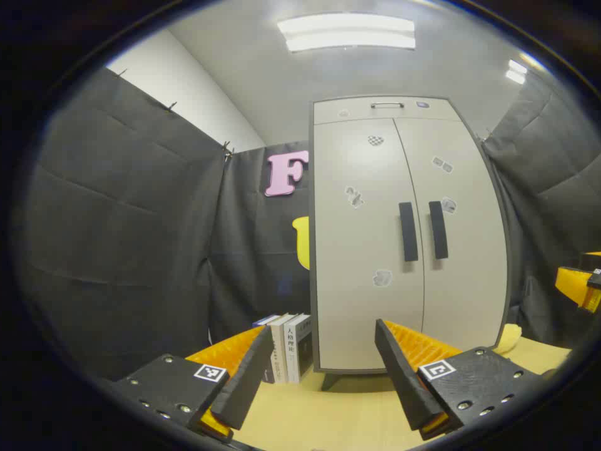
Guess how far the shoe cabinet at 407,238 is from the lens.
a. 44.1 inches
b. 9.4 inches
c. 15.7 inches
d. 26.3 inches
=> c
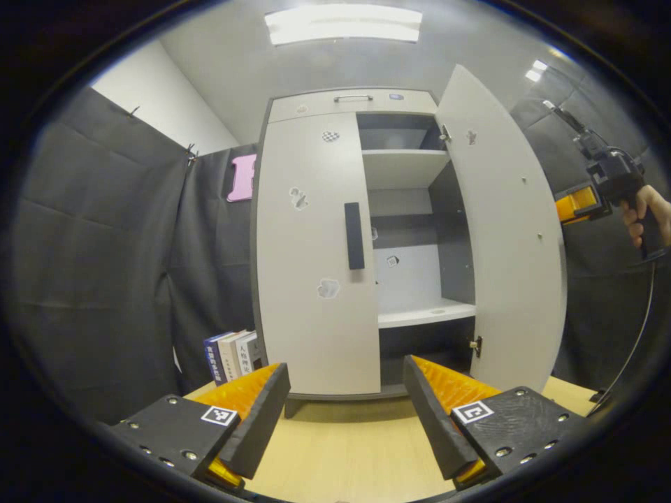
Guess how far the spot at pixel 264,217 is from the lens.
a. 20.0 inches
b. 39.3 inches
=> a
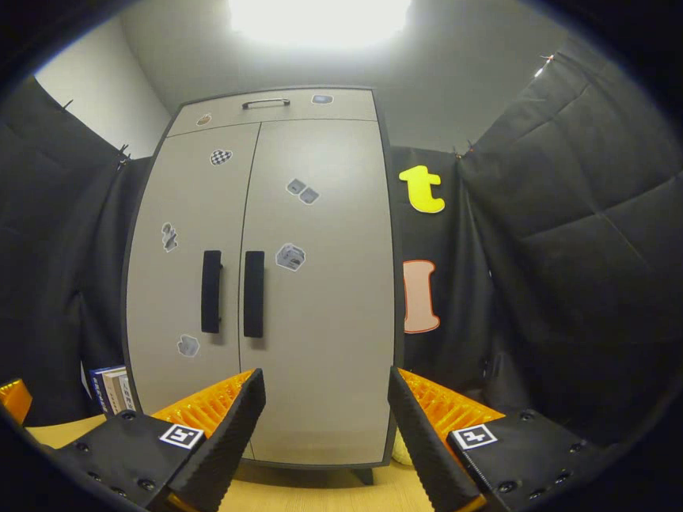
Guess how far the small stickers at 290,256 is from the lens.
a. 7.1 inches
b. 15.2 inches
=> b
